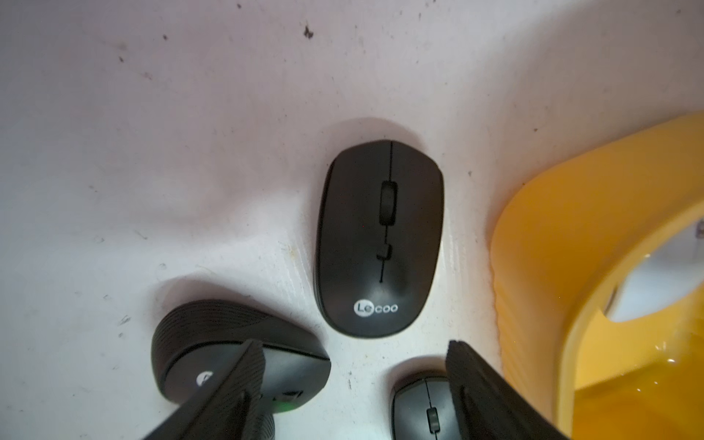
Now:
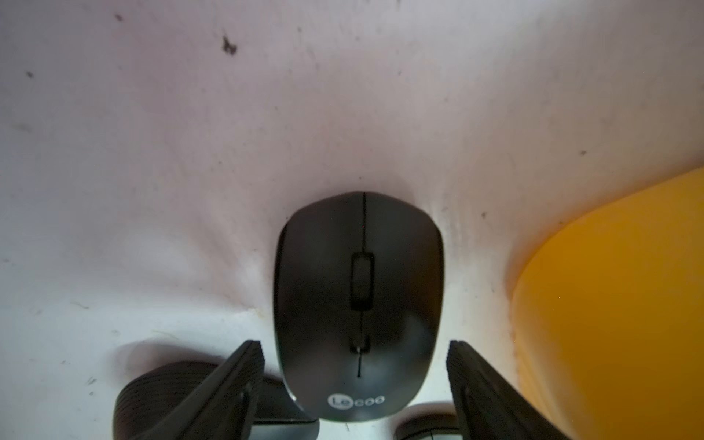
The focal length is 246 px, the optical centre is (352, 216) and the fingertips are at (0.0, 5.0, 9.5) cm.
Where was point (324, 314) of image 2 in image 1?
[358, 229]
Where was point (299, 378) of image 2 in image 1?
[332, 289]
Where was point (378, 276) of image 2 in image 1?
[399, 200]
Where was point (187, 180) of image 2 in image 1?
[257, 127]
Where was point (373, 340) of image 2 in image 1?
[394, 249]
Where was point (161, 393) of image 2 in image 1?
[199, 316]
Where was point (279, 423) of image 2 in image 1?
[299, 353]
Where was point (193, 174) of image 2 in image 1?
[263, 123]
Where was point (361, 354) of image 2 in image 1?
[384, 261]
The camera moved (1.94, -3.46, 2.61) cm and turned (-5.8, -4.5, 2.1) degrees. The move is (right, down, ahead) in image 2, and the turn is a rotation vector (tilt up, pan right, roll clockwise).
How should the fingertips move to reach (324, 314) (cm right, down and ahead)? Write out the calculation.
Match in image 1: (358, 229)
Lens distortion: small
Without the rotation = (358, 229) rotated by (5.8, 4.5, -2.1) degrees = (377, 203)
Shift in y = 203 - 314 = -111 px
Pixels from centre = 203 - 216 = -13 px
Depth = (focal length · move down - pixels from centre · move ahead) / shift = (246 · (-3.46) - (-13) · 2.61) / (-111) = (-851.16 - (-33.93)) / (-111) = -817.23 / (-111) = 7.4 cm
Right of the camera = (x - centre x) · depth / focal length = (324 - 352) · 7.4 / 246 = -0.8 cm
Down from the camera = (y - centre y) · depth / focal length = (314 - 216) · 7.4 / 246 = 2.9 cm
Offset = (right, down, depth) - fingertips = (-0.8, 2.9, 7.4) - (0.0, 5.0, 9.5) = (-0.8, -2.1, -2.1) cm
Would the fingertips close on that exact spot? no
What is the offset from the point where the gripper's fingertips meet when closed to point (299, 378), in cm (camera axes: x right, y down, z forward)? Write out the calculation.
Match in image 1: (332, 289)
Lens distortion: small
Without the rotation = (332, 289) rotated by (5.8, 4.5, -2.1) degrees = (354, 263)
Shift in y = 263 - 378 = -115 px
Pixels from centre = 263 - 216 = 47 px
Depth = (focal length · move down - pixels from centre · move ahead) / shift = (246 · (-3.46) - 47 · 2.61) / (-115) = (-851.16 - 122.67) / (-115) = -973.83 / (-115) = 8.5 cm
Right of the camera ≈ -1.8 cm
Down from the camera ≈ 5.2 cm
Offset = (right, down, depth) - fingertips = (-1.8, 5.2, 8.5) - (0.0, 5.0, 9.5) = (-1.8, 0.2, -1.0) cm
Would the fingertips close on that exact spot? yes
